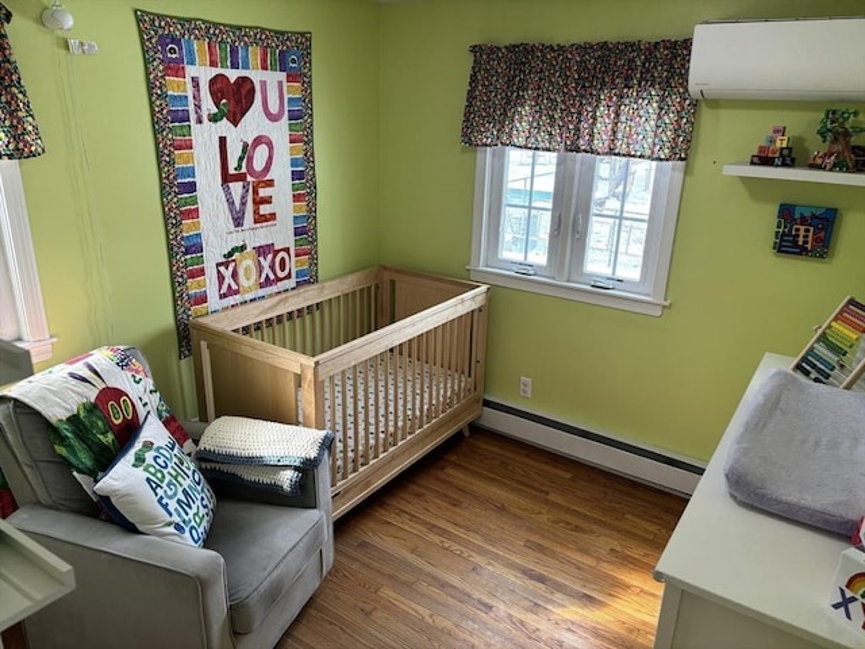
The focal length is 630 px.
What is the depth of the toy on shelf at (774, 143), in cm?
238.5
